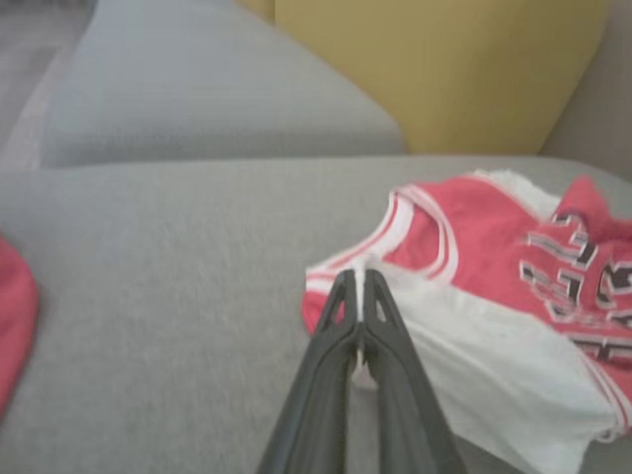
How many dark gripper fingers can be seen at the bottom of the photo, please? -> There are two gripper fingers.
From the camera, how far is the spot at [499, 337] (m)? Reply in plain English. -> The distance between the lens and the spot at [499, 337] is 0.123 meters.
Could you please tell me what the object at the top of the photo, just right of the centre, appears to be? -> A yellow cushion
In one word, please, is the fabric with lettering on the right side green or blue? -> Red
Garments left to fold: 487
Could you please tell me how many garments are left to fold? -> 487 garments
